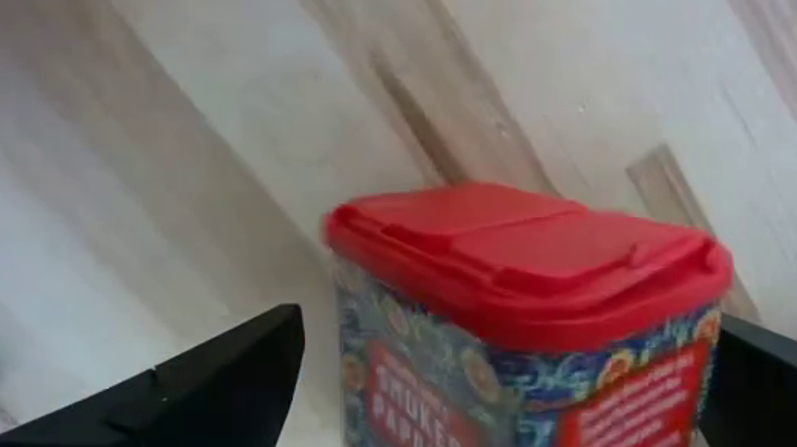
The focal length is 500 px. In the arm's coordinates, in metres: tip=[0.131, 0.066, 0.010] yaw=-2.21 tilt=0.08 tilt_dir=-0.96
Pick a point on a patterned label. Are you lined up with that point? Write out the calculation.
Patterned label: pixel (532, 409)
Where the gripper would land: (495, 327)
Offset right in the image ≈ -0.001 m
Offset up in the image ≈ 0.012 m, ignoring height (the point only appears below the landing spot because of the viewpoint)
Image right, in the arm's axes = (cos(yaw), sin(yaw)) = (cos(-2.21), sin(-2.21)) = (-0.597, -0.803)
Image up, in the arm's axes = (-sin(yaw), cos(yaw)) = (0.803, -0.597)
Move = offset right × image right + offset up × image up = -0.001 × (-0.597, -0.803) + 0.012 × (0.803, -0.597) = (0.010, -0.006) m
New position = tip + move = (0.131, 0.066) + (0.010, -0.006) = (0.141, 0.060) m
Length of the move = √(0.010² + (-0.006)²) = 0.012 m
Lined up (within 0.02 m)? 0.012 < 0.02, so yes
